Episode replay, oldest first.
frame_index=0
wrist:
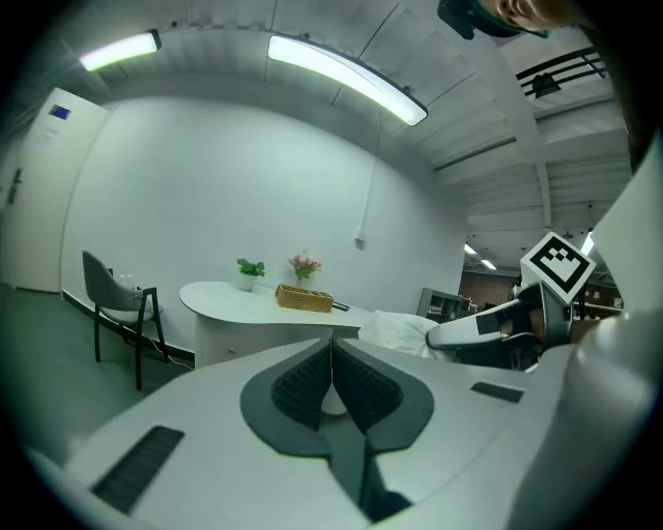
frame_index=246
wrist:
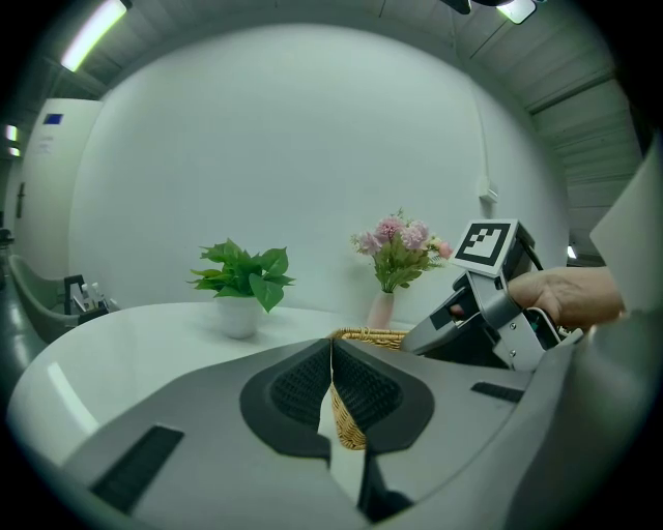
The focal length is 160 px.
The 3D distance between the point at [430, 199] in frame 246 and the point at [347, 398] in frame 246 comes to 0.62 meters.
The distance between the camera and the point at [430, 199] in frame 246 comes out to 0.49 meters.
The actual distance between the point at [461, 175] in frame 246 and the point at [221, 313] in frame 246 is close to 0.91 meters.
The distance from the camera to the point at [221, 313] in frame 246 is 0.26 meters.
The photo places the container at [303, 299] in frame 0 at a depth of 0.86 meters.
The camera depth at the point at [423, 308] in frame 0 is 1.76 meters.
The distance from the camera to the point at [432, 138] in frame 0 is 1.48 meters.
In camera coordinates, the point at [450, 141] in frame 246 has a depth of 0.46 meters.
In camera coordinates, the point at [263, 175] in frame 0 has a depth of 1.07 meters.
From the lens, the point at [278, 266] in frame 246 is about 0.31 meters away.
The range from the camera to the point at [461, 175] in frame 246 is 0.48 meters.
